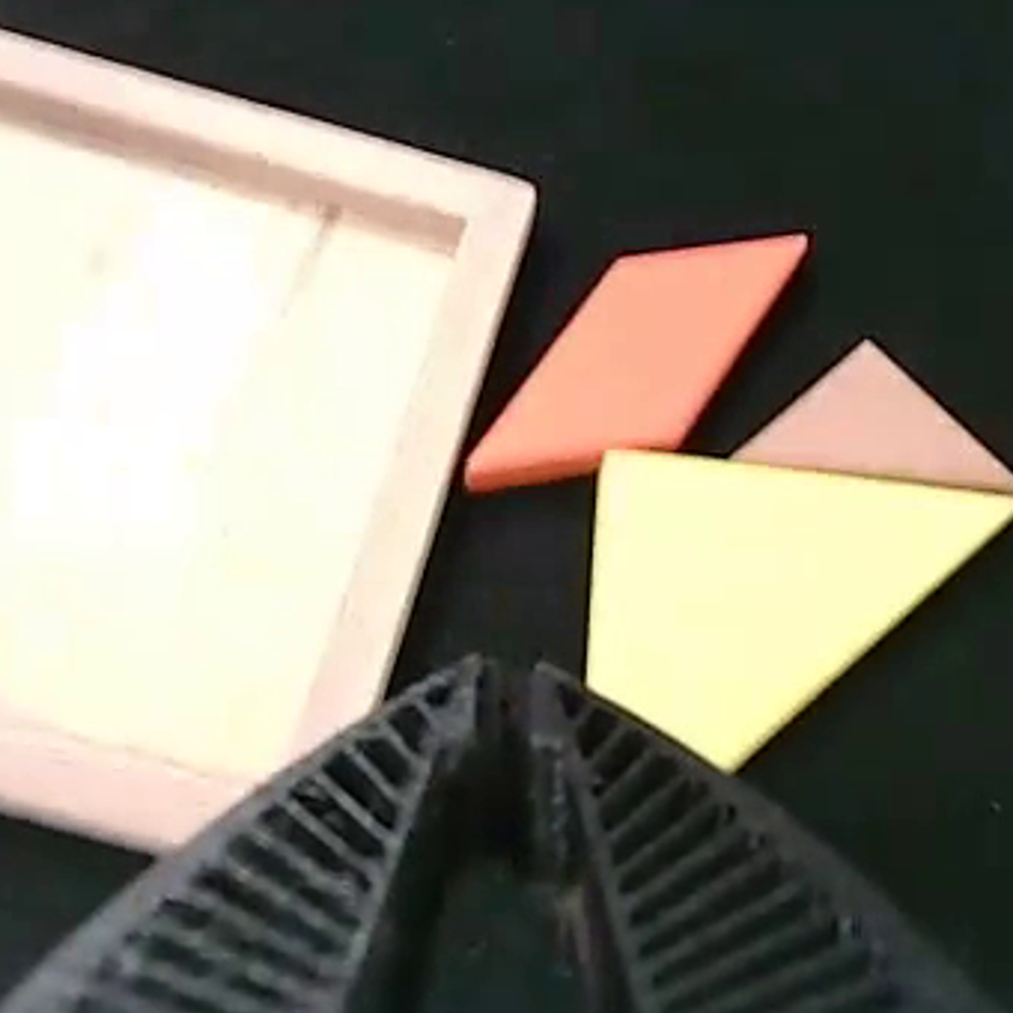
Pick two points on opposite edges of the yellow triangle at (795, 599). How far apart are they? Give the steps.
Physical size ≈ 4.1 cm
Edges: (781, 726), (811, 471)
Apparent size = √((811 − 781)² + (726 − 471)²) = 257 px
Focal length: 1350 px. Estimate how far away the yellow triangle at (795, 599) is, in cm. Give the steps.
Distance = focal length × physical size ÷ apparent size = 1350 × 4.1 ÷ 257 = 21.5 cm
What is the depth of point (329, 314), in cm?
22.1
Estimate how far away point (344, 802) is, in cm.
10.5
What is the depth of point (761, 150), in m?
0.24
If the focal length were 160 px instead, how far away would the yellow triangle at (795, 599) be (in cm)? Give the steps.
Distance = focal length × physical size ÷ apparent size = 160 × 4.1 ÷ 257 = 2.6 cm
